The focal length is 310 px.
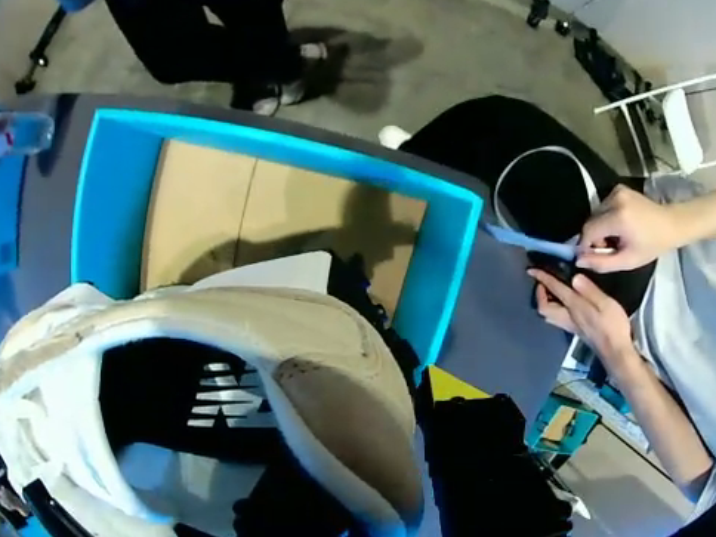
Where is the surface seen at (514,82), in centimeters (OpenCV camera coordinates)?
(65.0, -81.1, 104.5)

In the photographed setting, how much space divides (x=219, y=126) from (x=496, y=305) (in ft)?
1.289

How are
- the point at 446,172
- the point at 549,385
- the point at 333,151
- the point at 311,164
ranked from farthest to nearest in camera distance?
the point at 549,385, the point at 446,172, the point at 311,164, the point at 333,151

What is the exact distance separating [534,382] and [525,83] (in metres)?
1.262

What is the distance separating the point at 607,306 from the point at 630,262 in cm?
7.5

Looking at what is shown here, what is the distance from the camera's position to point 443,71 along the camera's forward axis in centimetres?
102.6

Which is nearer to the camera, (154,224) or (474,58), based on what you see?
(154,224)

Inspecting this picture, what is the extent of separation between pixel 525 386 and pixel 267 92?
1.118m

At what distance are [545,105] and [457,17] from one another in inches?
22.41

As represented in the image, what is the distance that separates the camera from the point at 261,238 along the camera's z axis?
0.360m

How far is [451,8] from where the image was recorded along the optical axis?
0.970 m

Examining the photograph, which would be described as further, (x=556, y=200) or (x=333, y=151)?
(x=556, y=200)

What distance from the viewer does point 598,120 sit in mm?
1095

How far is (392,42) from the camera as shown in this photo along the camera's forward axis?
994 mm

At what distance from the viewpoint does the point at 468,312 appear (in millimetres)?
400

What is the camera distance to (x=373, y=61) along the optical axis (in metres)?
1.006

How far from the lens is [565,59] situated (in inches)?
40.66

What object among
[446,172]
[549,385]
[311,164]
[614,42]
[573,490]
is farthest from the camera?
[573,490]

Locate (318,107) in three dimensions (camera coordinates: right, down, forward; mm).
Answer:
(-160, -582, 1025)

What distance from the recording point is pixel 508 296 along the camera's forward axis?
1.310 feet

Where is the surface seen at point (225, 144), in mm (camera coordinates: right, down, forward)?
(-140, -123, 282)

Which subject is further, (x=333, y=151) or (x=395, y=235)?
(x=395, y=235)

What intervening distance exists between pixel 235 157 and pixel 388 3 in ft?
3.881
